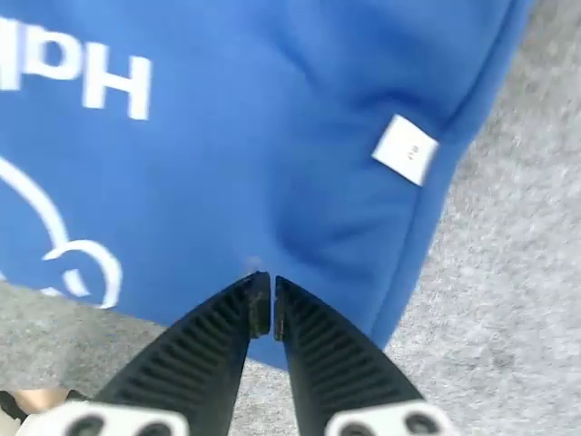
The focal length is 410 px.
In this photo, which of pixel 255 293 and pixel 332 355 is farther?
pixel 255 293

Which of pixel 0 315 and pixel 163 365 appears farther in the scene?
pixel 0 315

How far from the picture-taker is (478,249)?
0.23 meters

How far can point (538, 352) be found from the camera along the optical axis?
0.26 meters

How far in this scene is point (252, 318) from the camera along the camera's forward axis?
11.9cm

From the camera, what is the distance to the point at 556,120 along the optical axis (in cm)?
20.0

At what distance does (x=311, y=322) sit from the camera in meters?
0.11

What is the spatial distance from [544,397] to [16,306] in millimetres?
329

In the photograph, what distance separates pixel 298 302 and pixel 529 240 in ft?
0.54

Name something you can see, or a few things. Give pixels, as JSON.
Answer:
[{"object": "small white tag", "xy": [406, 150]}]

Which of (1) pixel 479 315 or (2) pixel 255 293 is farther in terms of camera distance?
(1) pixel 479 315

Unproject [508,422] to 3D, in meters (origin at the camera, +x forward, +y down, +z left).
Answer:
(0.276, 0.138, -0.141)

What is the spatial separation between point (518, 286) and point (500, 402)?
0.09 metres

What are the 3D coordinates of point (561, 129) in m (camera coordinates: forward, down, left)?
(0.202, -0.044, -0.129)

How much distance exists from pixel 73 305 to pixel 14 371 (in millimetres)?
65

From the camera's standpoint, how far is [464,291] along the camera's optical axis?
23.6 centimetres

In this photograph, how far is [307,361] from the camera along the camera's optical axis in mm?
95

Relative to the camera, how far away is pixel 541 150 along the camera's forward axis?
0.21m
